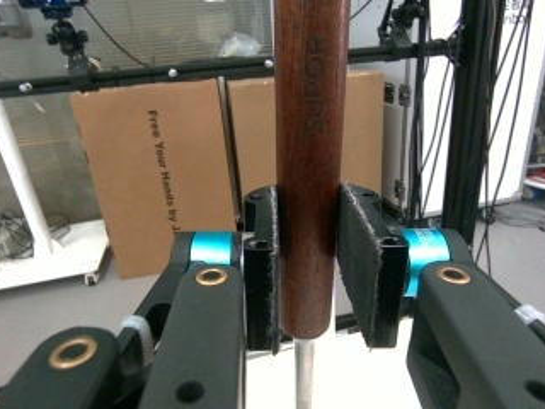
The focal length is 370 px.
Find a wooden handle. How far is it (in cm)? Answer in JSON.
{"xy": [312, 21], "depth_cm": 8.9}
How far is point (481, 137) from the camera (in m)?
1.149
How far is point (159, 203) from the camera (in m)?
1.836
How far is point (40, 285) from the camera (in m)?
1.952
